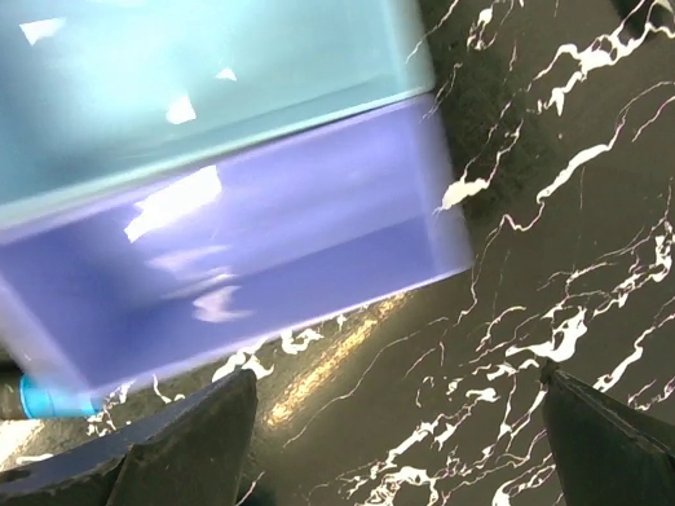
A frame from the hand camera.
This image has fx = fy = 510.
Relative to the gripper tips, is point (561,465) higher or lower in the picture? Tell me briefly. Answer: Point (561,465) is lower in the picture.
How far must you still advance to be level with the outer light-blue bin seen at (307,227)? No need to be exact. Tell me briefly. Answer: Something like 13 cm.
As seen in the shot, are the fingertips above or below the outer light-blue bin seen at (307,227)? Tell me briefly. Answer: In the shot, the fingertips are below the outer light-blue bin seen at (307,227).
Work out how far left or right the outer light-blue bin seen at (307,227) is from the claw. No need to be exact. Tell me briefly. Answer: Close to 5 cm to the left.
